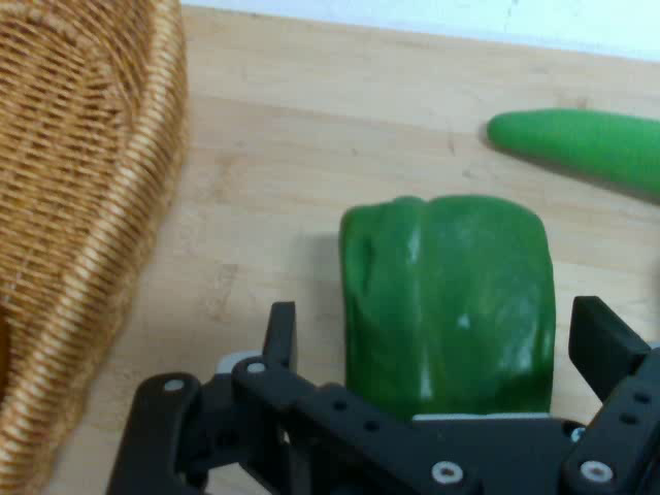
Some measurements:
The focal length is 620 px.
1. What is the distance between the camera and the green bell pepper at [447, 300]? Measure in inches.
7.1 inches
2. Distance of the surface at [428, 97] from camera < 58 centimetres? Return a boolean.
true
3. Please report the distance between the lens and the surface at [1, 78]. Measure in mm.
279 millimetres
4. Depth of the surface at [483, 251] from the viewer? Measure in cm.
18.4 centimetres
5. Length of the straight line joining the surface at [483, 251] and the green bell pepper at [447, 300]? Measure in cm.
1.9 centimetres
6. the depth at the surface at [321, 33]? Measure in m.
0.283 metres
